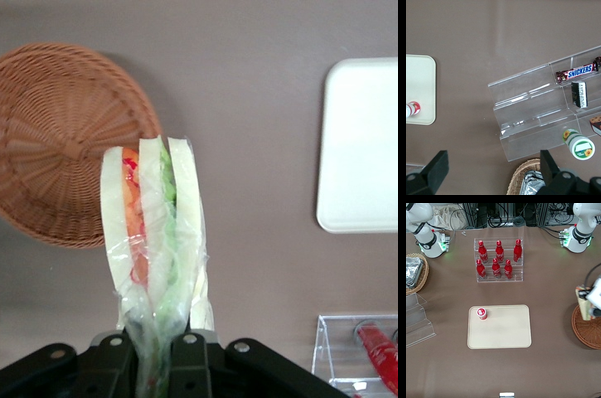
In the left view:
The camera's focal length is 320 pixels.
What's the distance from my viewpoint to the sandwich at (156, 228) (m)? 0.147 m
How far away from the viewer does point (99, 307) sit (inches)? 23.9 in
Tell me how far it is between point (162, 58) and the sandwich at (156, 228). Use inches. 15.5 in
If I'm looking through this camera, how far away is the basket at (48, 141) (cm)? 50.2 cm
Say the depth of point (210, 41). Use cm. 46.4 cm
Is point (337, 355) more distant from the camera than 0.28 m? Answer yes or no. yes
